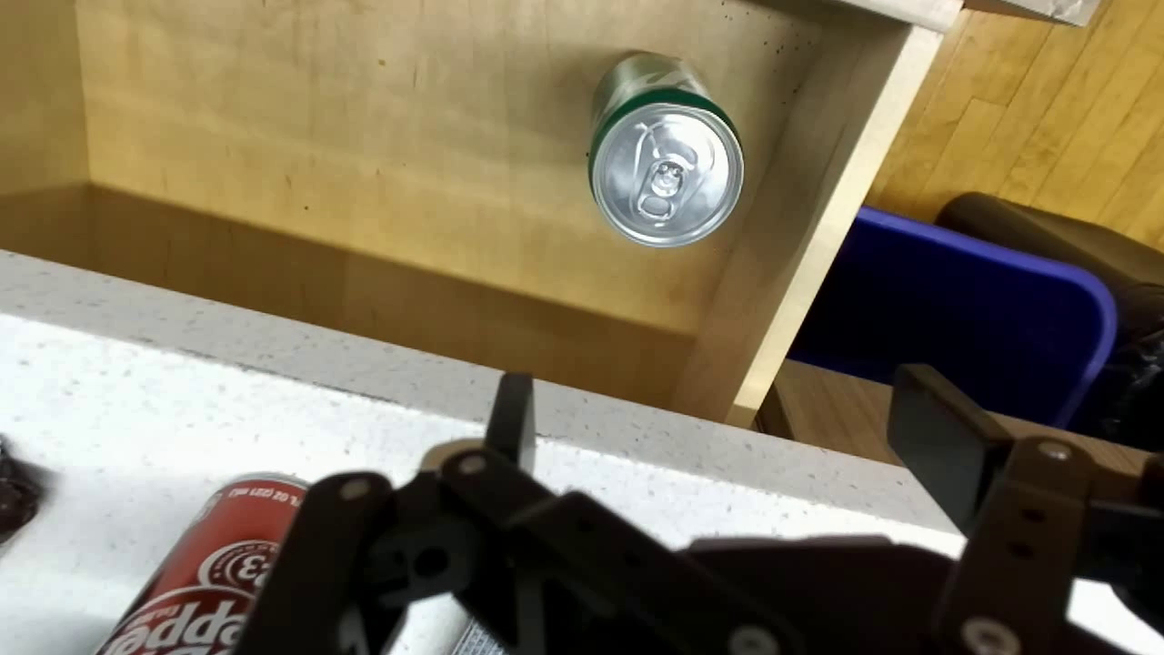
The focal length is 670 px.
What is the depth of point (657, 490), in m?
0.242
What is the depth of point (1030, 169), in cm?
101.1
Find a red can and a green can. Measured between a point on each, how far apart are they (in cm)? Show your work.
Red can: pixel (184, 619), depth ≈ 19.3 cm
Green can: pixel (665, 148), depth ≈ 22.7 cm
Offset in the image plane ≈ 20.4 cm
Depth offset = 22.7 - 19.3 = 3.4 cm
Straight-line distance = √(offset in the image plane² + depth offset²) = √(20.4² + 3.4²) = 20.7 cm
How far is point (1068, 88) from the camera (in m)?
0.951
